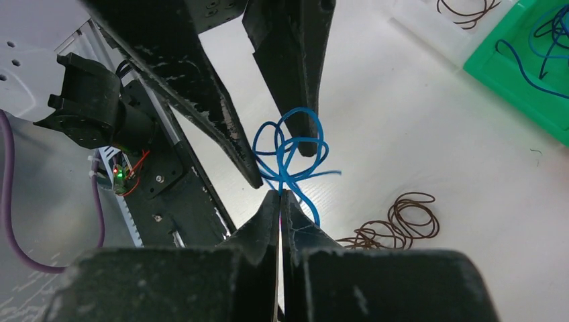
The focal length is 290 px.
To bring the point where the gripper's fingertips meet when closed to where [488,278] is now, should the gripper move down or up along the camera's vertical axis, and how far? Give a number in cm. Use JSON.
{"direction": "down", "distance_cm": 9.2}

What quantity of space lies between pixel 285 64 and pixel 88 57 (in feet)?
1.855

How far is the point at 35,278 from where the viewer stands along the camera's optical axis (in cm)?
43.3

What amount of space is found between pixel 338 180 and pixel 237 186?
0.422ft

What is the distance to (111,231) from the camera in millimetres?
413

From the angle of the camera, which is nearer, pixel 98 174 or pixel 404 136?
pixel 404 136

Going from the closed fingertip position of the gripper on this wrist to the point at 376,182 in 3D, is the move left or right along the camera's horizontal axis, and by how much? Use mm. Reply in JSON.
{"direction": "right", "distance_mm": 104}

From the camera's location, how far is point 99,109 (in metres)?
0.317

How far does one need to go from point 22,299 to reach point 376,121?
0.567 metres

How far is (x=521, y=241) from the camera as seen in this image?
268 millimetres

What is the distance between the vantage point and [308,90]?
0.120 meters

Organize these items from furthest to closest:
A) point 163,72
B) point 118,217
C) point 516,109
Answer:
1. point 118,217
2. point 516,109
3. point 163,72

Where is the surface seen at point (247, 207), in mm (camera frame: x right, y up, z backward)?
(-44, -57, -361)

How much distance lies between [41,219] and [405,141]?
55.3cm

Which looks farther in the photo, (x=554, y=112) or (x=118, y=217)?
(x=118, y=217)

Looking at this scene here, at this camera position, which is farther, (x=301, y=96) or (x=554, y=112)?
(x=554, y=112)

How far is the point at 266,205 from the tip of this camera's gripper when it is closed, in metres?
0.036

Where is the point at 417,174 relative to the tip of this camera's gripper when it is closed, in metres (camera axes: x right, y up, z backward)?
(0.145, 0.003, -0.160)

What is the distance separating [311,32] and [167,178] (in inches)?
13.56

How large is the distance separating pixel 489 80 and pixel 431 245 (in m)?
0.172

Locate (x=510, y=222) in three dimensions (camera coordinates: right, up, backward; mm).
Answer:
(216, -58, -274)

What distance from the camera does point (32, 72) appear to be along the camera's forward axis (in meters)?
0.271

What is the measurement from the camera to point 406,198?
0.306 metres

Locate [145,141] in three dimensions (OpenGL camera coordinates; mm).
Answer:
(-195, 29, -408)

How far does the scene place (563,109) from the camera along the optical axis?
0.246 metres

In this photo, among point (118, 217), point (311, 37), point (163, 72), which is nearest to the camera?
point (163, 72)

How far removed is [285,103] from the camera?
0.129m
